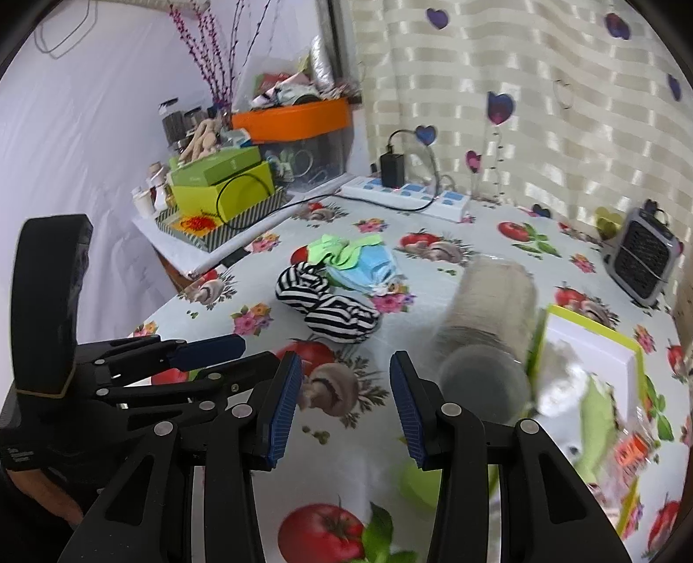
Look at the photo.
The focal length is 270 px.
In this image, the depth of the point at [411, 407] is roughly 8.2 cm.
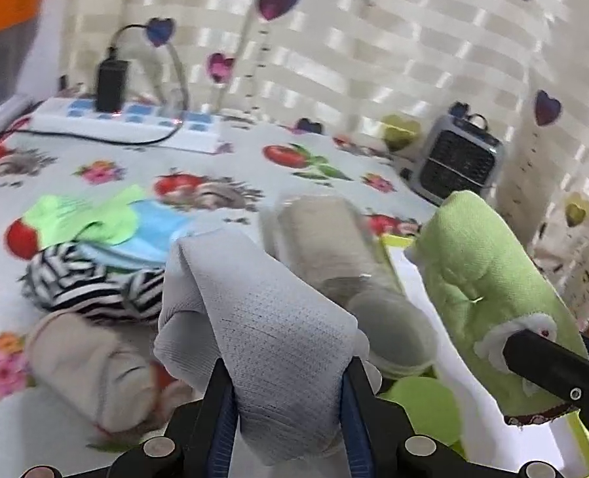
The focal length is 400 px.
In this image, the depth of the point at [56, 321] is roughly 20.1 cm.
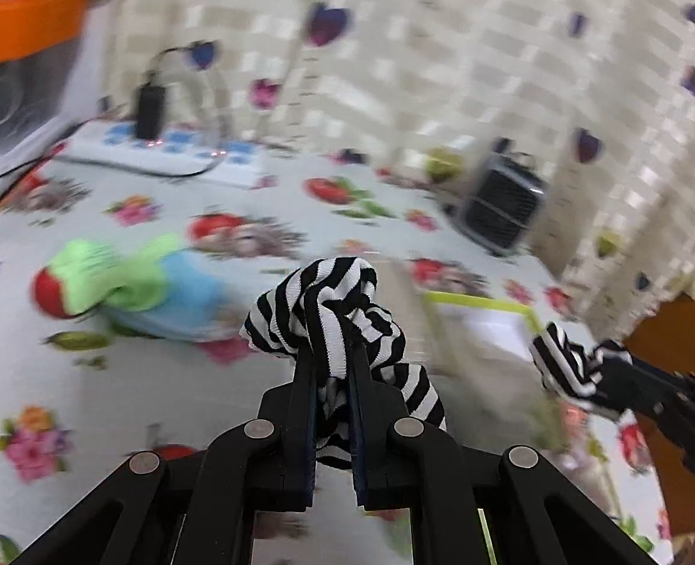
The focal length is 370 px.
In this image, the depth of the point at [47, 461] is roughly 15.0 cm.
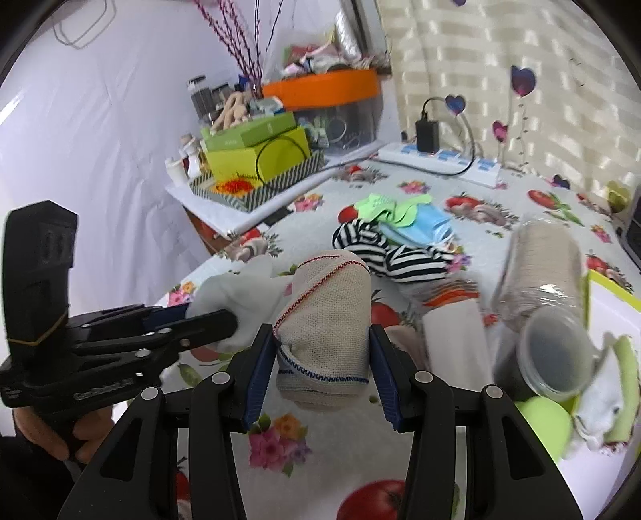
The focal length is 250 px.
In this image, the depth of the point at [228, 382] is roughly 7.3 cm.
